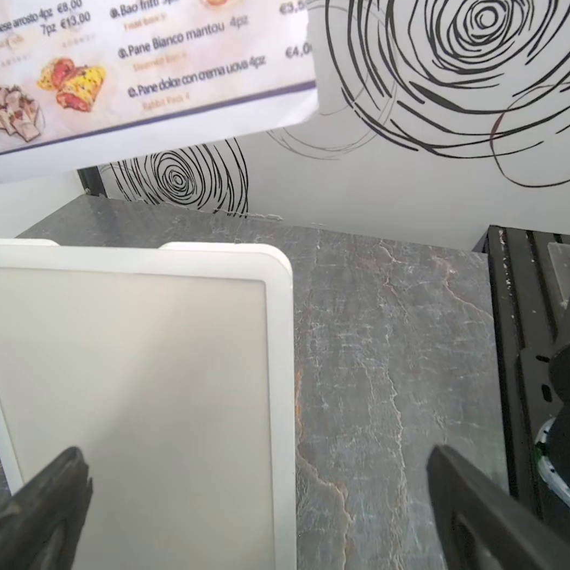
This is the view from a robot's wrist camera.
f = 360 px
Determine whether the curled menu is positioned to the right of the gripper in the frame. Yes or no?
no
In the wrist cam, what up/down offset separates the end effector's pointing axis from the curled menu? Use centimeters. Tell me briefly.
Shift 9.3 centimeters up to line up.
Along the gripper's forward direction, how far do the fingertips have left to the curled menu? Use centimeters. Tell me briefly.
7.4 centimeters more.
